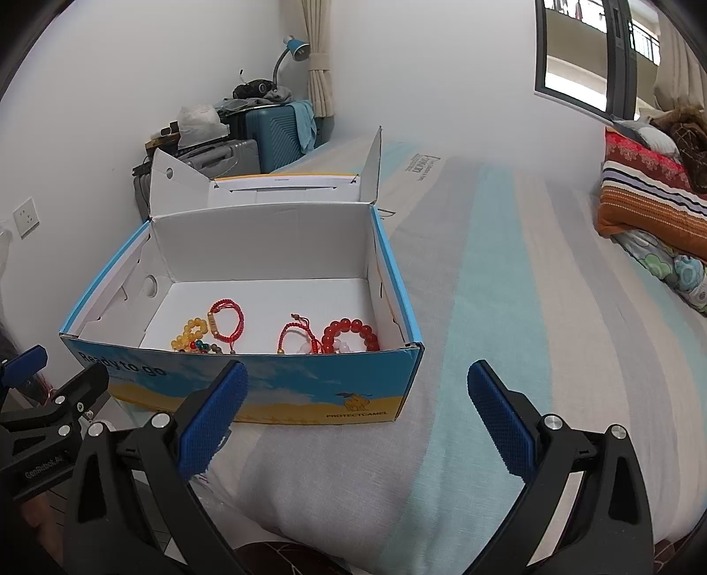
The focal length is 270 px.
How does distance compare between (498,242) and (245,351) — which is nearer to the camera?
(245,351)

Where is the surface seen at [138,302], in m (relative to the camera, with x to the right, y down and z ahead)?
(-0.304, 0.019, 0.281)

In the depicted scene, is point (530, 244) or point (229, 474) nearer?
point (229, 474)

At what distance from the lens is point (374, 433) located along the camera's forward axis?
0.748 feet

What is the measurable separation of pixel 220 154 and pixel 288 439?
0.894 meters

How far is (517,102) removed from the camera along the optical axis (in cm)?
83.3

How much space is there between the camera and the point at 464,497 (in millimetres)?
174

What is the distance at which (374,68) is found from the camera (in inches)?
38.16

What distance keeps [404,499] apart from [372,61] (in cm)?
146.2

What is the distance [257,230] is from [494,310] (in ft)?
1.146

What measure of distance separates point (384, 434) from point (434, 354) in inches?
4.49

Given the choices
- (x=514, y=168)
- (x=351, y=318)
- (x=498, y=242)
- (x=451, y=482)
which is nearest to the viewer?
(x=451, y=482)

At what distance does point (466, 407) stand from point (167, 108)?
1.220 m

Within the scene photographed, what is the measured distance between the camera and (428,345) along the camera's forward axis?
0.311 m

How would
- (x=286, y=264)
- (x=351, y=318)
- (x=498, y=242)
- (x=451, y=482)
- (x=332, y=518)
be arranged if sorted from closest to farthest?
(x=332, y=518), (x=451, y=482), (x=351, y=318), (x=286, y=264), (x=498, y=242)

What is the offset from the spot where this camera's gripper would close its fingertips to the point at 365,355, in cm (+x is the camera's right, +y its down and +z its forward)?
(0.2, 0.4, 3.2)

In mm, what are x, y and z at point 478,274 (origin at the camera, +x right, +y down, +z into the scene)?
(201, -24, 433)

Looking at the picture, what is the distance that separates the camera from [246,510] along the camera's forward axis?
0.524 ft

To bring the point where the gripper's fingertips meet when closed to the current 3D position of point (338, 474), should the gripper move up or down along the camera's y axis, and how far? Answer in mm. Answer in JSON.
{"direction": "down", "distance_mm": 124}

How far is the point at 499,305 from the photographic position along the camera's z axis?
367 mm

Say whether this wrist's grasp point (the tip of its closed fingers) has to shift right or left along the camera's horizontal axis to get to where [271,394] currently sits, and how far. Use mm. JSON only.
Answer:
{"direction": "left", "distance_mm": 68}

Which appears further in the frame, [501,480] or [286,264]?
[286,264]

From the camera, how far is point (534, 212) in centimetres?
71.0

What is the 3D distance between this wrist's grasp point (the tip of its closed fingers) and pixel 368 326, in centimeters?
18.6

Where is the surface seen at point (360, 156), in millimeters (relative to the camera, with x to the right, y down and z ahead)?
(0, -520, 988)

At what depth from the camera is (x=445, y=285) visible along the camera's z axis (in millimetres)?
404

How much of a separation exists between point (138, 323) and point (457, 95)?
4.361 ft
